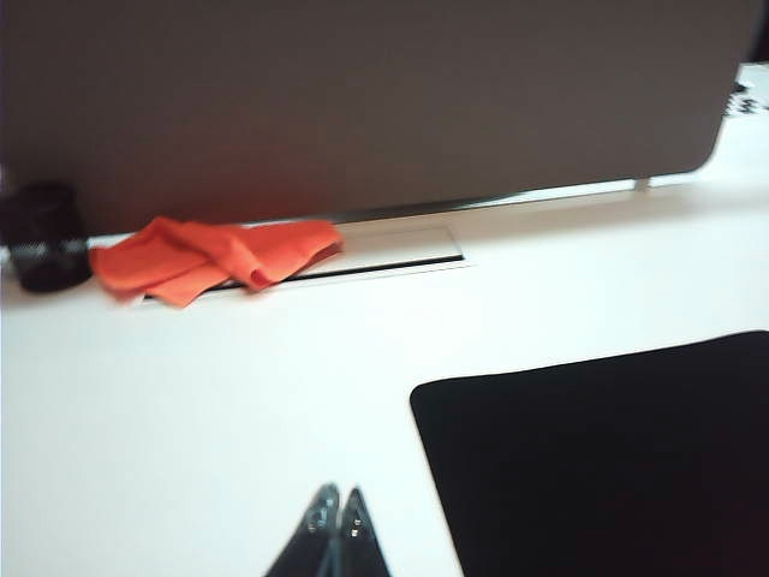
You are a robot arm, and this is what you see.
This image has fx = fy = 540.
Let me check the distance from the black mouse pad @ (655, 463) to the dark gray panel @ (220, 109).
Roughly 56.6 centimetres

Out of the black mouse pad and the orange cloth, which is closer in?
The black mouse pad

